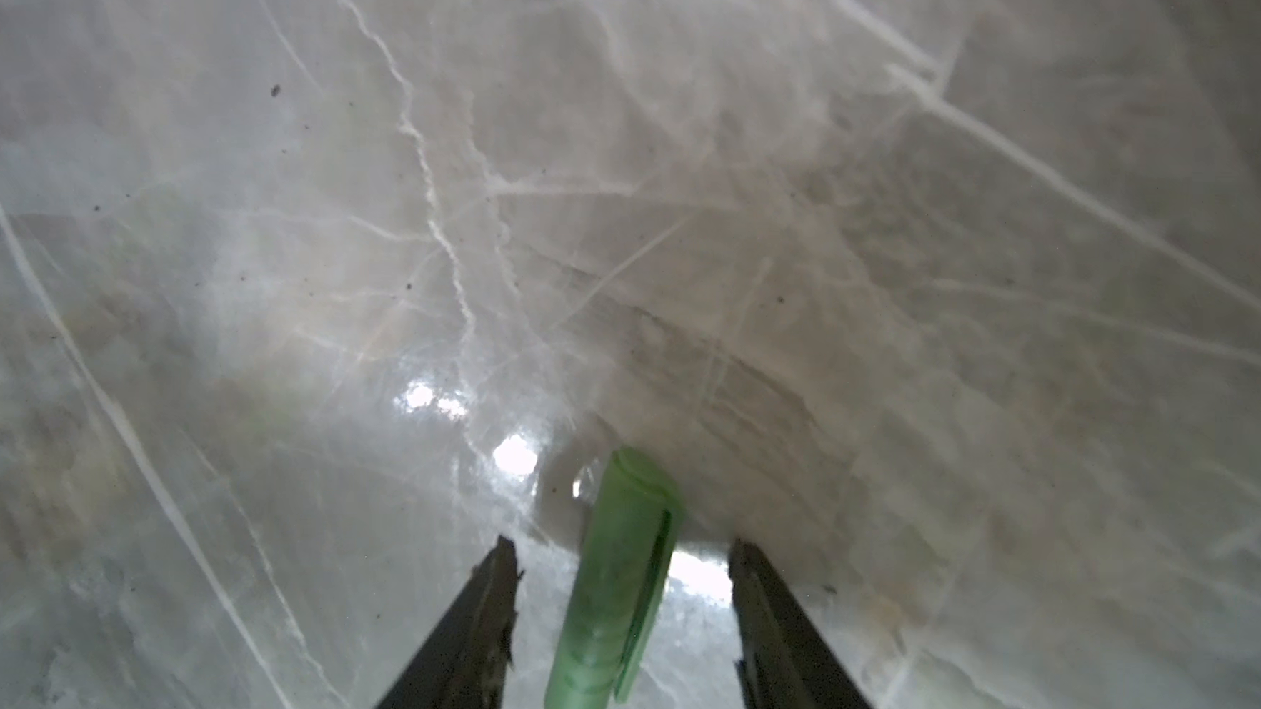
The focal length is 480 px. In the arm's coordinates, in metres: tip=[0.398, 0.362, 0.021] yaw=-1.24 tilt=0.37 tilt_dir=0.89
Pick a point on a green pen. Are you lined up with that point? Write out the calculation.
Green pen: at (636, 514)
Spot straight below the gripper: (613, 575)
Error right in the picture ≈ 0.005 m
Error up in the picture ≈ 0.012 m
Picture right, in the arm's axes = (cos(yaw), sin(yaw)) = (cos(-1.24), sin(-1.24)) = (0.325, -0.946)
Picture up, in the arm's axes = (-sin(yaw), cos(yaw)) = (0.946, 0.325)
Move = error right × picture right + error up × picture up = 0.005 × (0.325, -0.946) + 0.012 × (0.946, 0.325) = (0.013, -0.001) m
Goal = tip + move = (0.398, 0.362) + (0.013, -0.001) = (0.411, 0.361) m
Length of the move = √(0.013² + (-0.001)²) = 0.013 m
Lined up (within 0.02 m)? 0.013 < 0.02, so yes
